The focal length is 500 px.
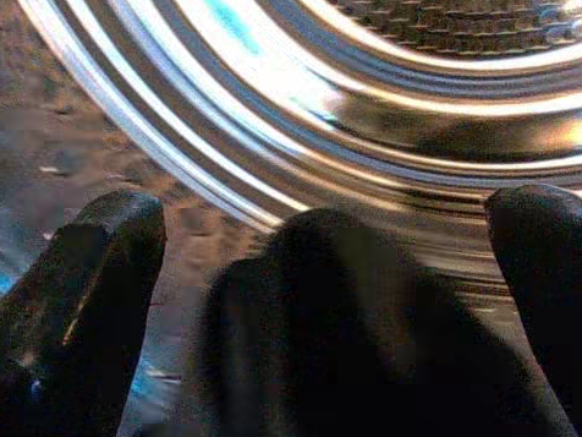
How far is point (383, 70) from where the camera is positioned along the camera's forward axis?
0.36 m

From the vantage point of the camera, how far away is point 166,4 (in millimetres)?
364

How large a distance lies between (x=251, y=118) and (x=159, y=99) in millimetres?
73

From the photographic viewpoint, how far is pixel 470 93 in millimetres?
348

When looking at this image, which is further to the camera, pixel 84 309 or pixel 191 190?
pixel 191 190

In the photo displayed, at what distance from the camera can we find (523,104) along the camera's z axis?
0.34 metres

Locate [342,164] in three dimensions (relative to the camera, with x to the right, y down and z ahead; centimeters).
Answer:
(3.8, -4.0, 37.2)

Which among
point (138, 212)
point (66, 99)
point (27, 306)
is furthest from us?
point (66, 99)

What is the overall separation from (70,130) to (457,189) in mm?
274

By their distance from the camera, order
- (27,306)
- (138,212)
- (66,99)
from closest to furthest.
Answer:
(27,306)
(138,212)
(66,99)

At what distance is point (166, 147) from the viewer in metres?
0.38

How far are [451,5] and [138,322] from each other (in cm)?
32.3

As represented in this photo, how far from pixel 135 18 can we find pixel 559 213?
13.85 inches

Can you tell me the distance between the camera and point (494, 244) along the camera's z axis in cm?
10.4

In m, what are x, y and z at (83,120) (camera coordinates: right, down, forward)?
(-0.150, -0.071, 0.349)

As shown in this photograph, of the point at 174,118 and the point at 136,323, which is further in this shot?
the point at 174,118

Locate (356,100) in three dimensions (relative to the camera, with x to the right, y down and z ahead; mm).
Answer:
(48, -87, 367)

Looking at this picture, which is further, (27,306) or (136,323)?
(136,323)

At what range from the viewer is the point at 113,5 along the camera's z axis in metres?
0.35

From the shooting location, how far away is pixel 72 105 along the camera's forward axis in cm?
34.4

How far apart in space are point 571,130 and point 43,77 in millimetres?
352

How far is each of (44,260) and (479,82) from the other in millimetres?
338

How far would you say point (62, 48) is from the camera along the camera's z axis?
0.34m
